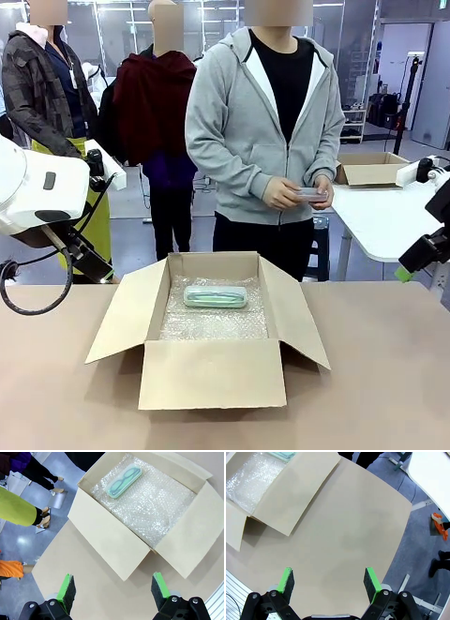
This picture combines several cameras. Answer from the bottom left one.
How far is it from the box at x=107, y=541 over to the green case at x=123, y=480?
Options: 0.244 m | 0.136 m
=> 0.244 m
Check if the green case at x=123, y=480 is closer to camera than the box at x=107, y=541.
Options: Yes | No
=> No
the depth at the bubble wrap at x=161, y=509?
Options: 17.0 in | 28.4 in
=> 17.0 in
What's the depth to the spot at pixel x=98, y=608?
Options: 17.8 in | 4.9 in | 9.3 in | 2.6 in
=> 17.8 in
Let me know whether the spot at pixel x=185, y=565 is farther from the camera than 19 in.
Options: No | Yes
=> No
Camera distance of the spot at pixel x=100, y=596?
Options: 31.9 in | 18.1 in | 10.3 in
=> 18.1 in
